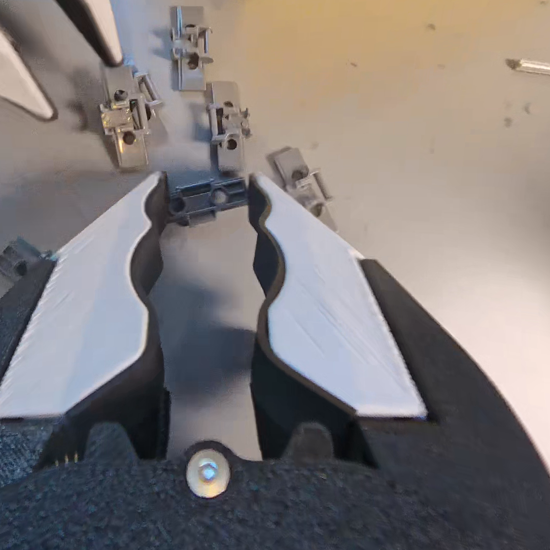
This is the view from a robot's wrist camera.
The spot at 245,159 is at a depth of 156 mm.
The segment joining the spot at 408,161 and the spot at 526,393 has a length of 101 mm.
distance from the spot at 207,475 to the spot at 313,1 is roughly 186 mm
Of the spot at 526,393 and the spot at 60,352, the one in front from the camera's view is the spot at 60,352.
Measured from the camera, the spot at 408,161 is 174 mm away.
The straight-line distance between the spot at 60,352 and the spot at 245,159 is 110 mm.
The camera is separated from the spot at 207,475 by 58 mm.
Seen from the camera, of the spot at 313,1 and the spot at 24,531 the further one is the spot at 313,1.
